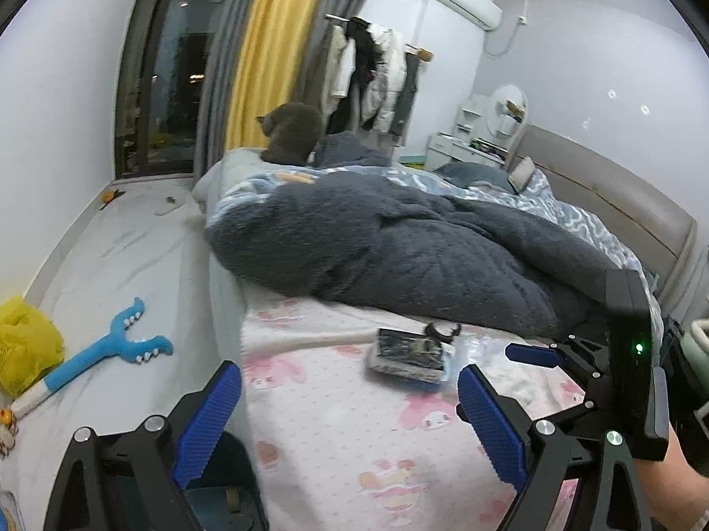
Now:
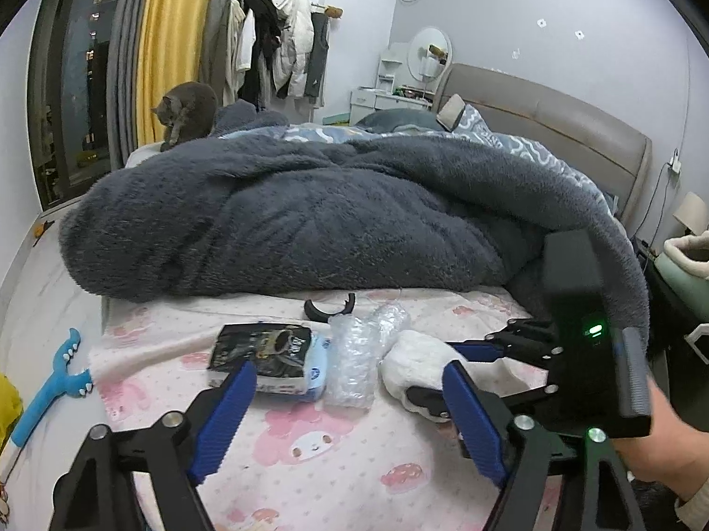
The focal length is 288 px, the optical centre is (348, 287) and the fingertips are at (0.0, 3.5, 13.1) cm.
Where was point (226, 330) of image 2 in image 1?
[383, 332]
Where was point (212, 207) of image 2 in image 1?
[372, 236]
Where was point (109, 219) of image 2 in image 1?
[295, 223]
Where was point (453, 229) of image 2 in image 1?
[528, 290]
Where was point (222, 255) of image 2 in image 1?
[372, 275]
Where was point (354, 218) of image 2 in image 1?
[467, 269]
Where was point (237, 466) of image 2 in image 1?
[386, 428]
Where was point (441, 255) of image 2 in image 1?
[518, 308]
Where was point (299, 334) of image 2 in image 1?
[437, 344]
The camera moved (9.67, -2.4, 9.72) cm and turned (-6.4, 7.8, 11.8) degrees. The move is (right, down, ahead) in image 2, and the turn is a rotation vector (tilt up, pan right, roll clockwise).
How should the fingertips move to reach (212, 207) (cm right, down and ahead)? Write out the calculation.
Same point in image 1: (372, 236)
Lens distortion: too large to triangulate
Depth by eye ≈ 24.8 cm
Right of the camera ≈ -13.1 cm
Down from the camera ≈ -7.7 cm
Offset = (right, down, depth) − fingertips = (-13.1, -7.7, 24.8) − (0.0, 3.5, 13.1) = (-13.1, -11.2, 11.7) cm
Is that point where the fingertips would close? no
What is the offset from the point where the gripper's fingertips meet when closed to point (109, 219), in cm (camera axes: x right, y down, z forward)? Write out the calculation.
Same point in image 1: (295, 223)
Lens distortion: too large to triangulate
Depth by eye ≈ 18.0 cm
Right of the camera ≈ -20.8 cm
Down from the camera ≈ -5.9 cm
Offset = (right, down, depth) − fingertips = (-20.8, -5.9, 18.0) − (0.0, 3.5, 13.1) = (-20.8, -9.4, 4.9) cm
Is that point where the fingertips would close? no
